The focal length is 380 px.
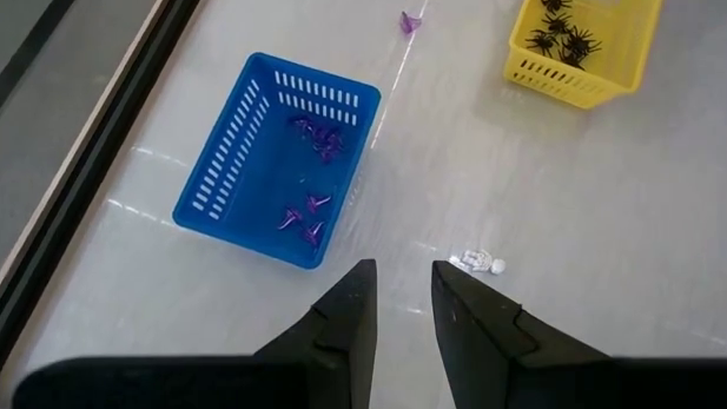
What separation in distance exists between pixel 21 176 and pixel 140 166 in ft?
4.208

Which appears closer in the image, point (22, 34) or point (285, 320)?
point (285, 320)

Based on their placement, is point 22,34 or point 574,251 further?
point 22,34

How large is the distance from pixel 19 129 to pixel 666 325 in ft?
5.781

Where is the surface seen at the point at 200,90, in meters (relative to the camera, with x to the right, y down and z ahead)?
(-0.157, -0.110, 0.371)

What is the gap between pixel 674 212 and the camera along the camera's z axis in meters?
0.341

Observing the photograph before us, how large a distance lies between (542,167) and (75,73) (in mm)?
1613

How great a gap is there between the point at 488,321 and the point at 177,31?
426 millimetres

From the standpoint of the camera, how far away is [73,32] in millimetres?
1413

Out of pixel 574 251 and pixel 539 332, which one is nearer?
pixel 539 332

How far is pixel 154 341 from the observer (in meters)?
0.308

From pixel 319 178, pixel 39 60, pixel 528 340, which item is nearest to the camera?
pixel 528 340

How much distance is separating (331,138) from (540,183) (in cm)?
19.6

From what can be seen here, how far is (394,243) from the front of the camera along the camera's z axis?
0.331 metres

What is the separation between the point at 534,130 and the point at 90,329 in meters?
0.426

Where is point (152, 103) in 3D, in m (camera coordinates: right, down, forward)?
(-0.201, -0.097, 0.367)

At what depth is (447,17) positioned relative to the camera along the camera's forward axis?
0.397 m

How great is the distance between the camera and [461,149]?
1.167 feet

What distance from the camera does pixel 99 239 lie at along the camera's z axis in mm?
330

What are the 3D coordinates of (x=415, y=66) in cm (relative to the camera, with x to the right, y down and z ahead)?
(5.2, -13.7, 38.0)

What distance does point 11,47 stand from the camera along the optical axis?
139.2 centimetres

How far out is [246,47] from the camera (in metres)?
0.385

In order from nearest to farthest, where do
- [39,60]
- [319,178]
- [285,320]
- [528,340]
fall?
1. [528,340]
2. [285,320]
3. [319,178]
4. [39,60]
